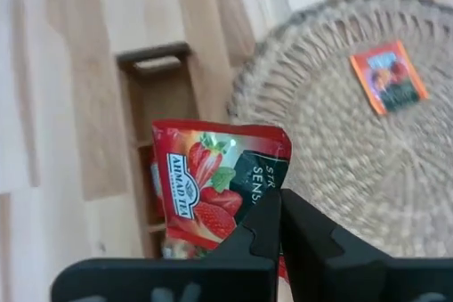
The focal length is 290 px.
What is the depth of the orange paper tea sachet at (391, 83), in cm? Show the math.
True size: about 7.5 cm
Edges: (375, 48), (402, 106)
Apparent size = sqrt((402 - 375)^2 + (106 - 48)^2) = 64 px
Depth = focal length * true size / apparent size = 290 * 7.5 / 64 = 34.0 cm
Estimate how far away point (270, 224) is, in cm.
7.5
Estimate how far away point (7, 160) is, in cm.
30.0
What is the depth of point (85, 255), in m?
0.287
